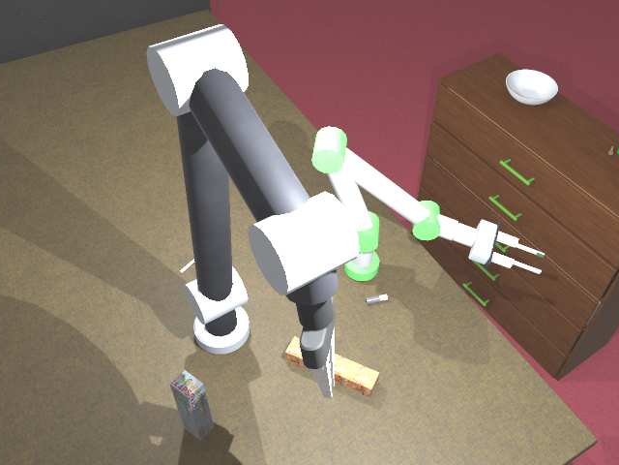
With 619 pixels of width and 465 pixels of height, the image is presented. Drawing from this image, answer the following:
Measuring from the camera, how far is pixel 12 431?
1.285 metres

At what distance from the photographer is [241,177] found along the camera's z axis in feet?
2.518

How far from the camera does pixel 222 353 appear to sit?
4.563 ft

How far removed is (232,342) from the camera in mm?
1378

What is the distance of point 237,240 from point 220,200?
0.590 metres

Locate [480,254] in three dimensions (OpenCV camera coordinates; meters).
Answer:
(0.386, 0.049, 1.436)

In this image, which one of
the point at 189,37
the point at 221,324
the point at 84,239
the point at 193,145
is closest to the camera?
the point at 189,37

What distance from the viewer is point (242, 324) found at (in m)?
1.408

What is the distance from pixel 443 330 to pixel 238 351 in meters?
0.458

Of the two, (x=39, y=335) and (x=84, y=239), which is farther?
(x=84, y=239)

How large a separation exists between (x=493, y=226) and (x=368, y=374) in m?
0.462

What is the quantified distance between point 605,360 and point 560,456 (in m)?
1.265

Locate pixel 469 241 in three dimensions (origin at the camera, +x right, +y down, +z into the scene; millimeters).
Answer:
(367, 21, 1461)

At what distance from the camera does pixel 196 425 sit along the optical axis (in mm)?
1218

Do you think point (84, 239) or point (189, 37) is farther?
point (84, 239)

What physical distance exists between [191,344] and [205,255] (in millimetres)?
344

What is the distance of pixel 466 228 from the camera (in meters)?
1.464

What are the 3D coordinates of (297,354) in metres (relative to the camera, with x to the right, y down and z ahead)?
(-0.025, 0.255, 1.355)

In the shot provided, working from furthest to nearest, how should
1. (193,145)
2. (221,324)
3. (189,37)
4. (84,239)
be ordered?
1. (84,239)
2. (221,324)
3. (193,145)
4. (189,37)

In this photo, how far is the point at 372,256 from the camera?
1.514 m

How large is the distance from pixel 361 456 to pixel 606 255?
3.355 ft

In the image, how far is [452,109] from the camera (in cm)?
214.1
